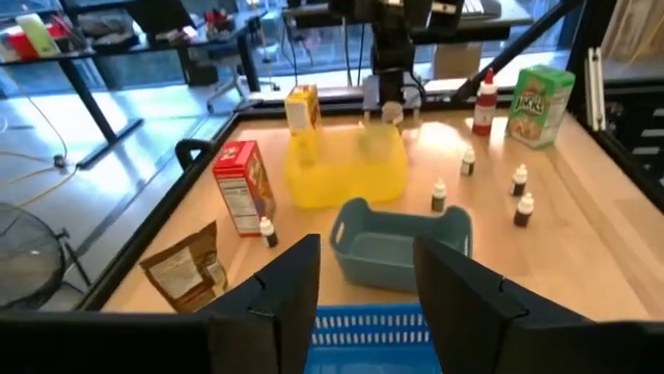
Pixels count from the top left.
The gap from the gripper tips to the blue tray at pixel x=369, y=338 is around 255mm.
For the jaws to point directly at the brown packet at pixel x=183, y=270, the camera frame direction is down.
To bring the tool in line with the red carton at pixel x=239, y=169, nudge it left.
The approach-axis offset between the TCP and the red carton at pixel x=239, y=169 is 306mm.
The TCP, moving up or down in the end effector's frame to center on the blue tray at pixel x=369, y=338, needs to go 194mm down.
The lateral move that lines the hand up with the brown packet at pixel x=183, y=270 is 173mm left.
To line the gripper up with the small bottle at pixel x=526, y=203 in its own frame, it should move 233mm right and 105mm down.
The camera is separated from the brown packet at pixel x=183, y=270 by 356mm.
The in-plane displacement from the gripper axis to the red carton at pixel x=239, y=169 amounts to 131mm left and 64mm down.
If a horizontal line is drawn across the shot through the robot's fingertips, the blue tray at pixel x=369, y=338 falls below it.
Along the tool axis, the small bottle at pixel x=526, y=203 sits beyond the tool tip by 299mm.
